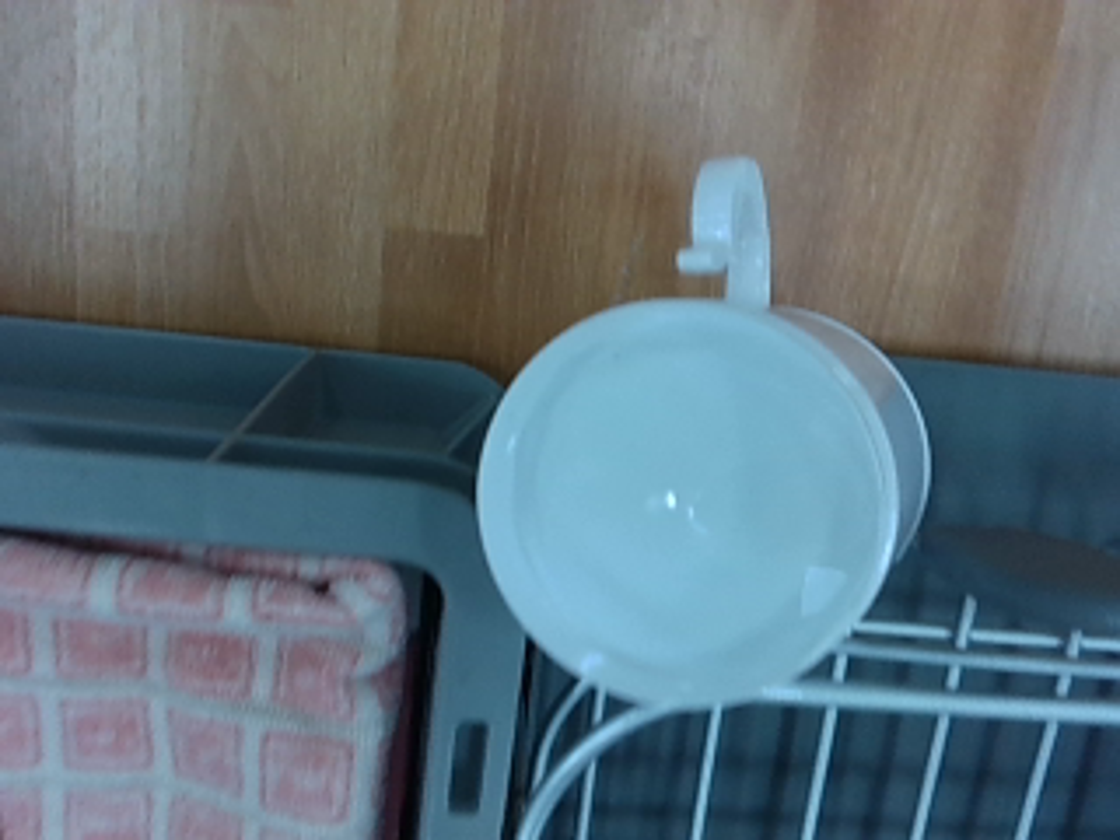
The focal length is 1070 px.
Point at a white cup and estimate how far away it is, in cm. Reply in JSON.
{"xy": [705, 470], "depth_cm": 17.4}
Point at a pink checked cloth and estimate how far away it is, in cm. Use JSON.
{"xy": [201, 694], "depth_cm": 21.4}
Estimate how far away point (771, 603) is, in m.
0.168
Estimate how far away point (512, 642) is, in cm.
19.8
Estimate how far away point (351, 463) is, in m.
0.204
